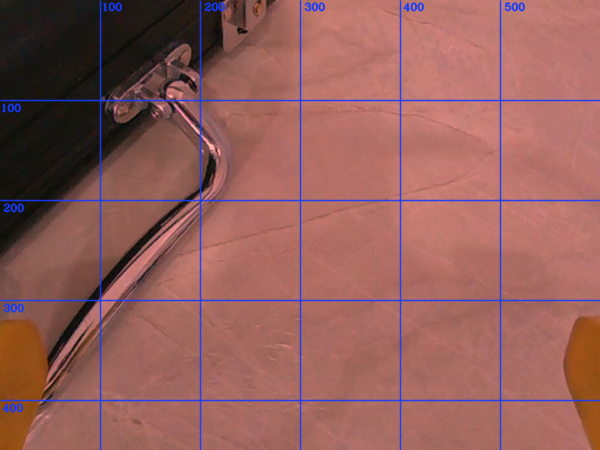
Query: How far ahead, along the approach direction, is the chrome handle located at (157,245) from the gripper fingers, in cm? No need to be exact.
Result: 6
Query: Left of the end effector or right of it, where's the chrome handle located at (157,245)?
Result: left
